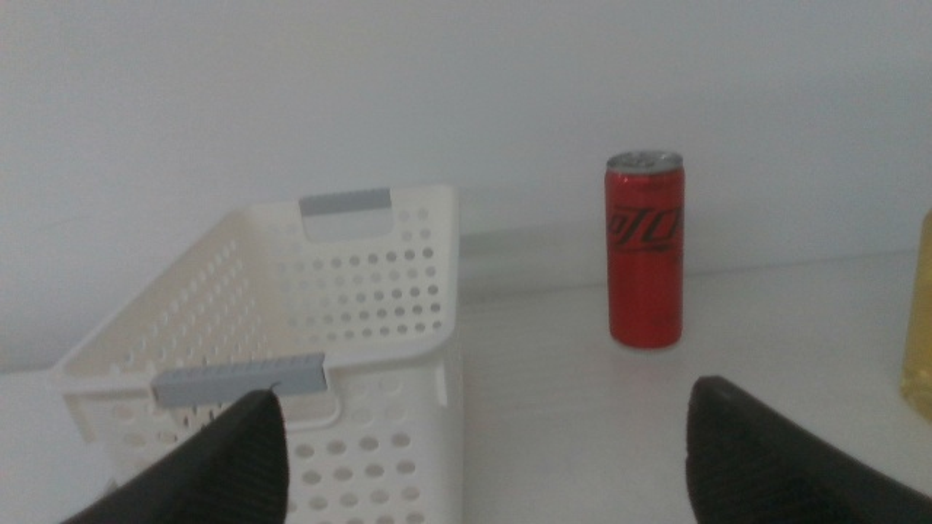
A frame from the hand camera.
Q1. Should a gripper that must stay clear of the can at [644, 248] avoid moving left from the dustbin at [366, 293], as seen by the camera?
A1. no

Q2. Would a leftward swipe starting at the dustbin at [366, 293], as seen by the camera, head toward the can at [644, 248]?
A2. no

